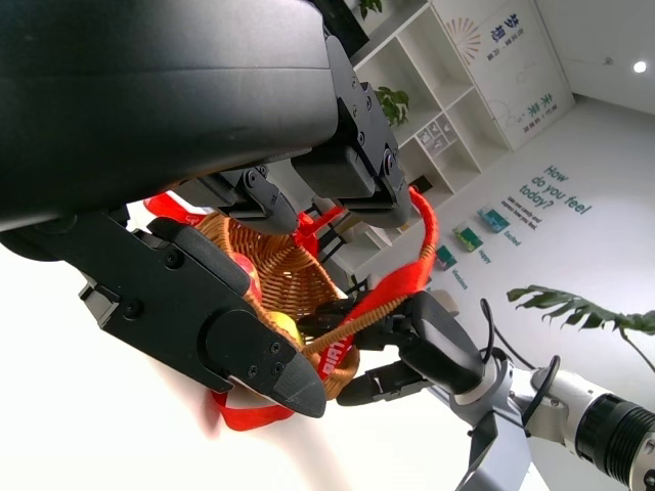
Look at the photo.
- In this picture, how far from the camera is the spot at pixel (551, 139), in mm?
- 3714 millimetres
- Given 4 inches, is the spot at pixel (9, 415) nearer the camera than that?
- Nope
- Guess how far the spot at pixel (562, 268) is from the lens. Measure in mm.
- 2916 millimetres
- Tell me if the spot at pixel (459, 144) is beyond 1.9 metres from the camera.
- Yep
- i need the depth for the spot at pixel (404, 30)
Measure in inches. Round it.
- 137 inches
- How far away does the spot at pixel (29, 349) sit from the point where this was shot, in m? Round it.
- 0.23 metres
